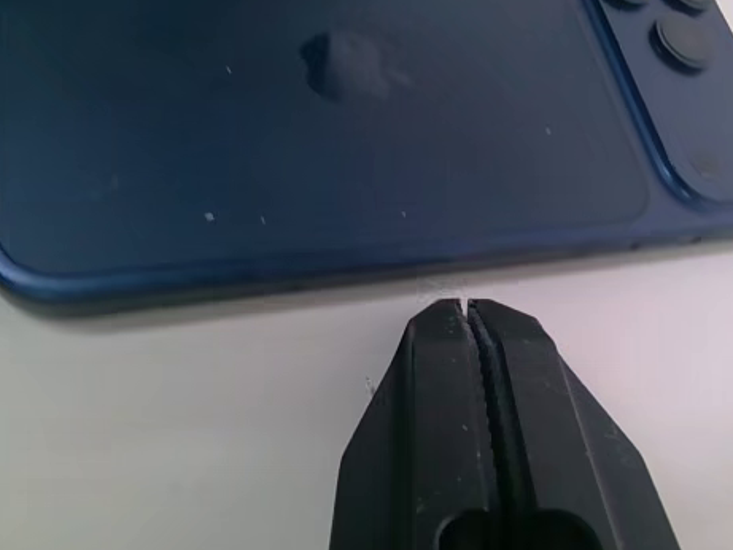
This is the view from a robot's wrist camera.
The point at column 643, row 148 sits thirteen centimetres from the camera.
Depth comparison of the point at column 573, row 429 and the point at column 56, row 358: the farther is the point at column 56, row 358.
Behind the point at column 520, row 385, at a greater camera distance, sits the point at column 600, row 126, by six centimetres.
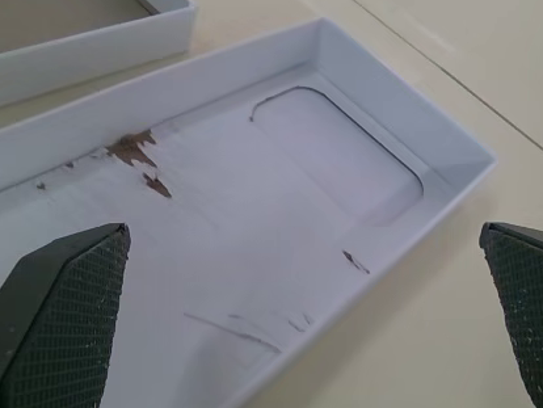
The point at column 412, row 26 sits thirty-one centimetres from the camera.
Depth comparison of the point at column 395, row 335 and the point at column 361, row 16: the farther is the point at column 361, row 16.
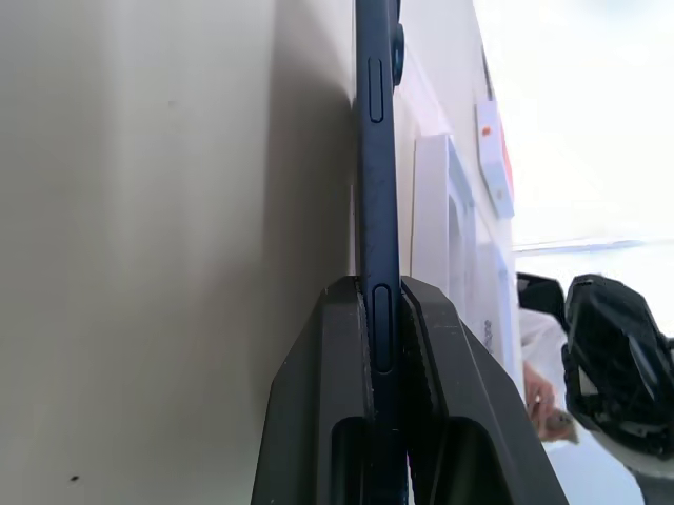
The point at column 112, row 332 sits seven centimetres from the camera.
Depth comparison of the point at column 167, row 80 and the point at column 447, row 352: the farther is the point at column 167, row 80.
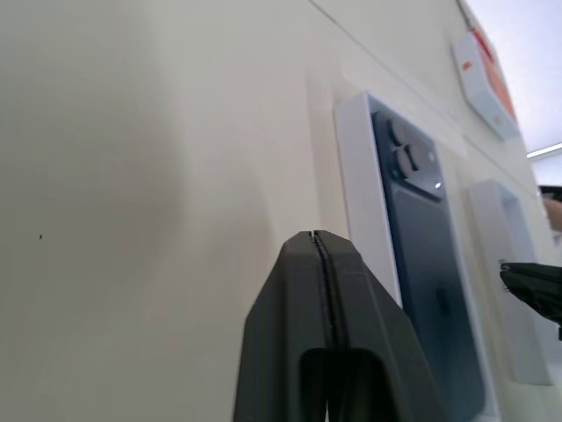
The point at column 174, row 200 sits eleven centimetres from the camera.
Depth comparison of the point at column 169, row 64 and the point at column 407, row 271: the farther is the point at column 407, row 271.
